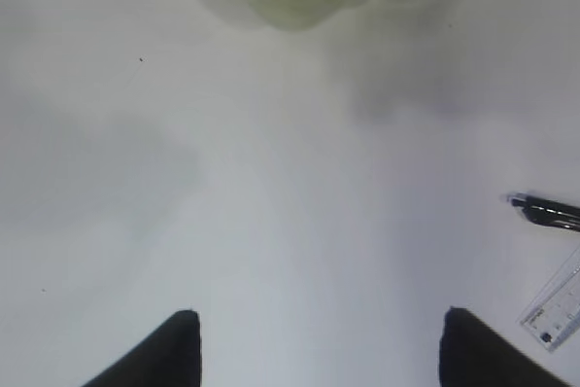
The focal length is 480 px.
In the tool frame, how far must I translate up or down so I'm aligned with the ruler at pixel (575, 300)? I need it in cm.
down: 9cm
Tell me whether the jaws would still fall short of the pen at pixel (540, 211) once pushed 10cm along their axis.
yes
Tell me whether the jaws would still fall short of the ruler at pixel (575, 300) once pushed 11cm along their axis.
yes
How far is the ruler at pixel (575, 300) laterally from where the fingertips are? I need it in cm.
right: 16cm
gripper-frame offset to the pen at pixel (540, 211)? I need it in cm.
right: 14cm, down: 3cm and forward: 18cm
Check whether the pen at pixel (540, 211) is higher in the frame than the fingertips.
yes
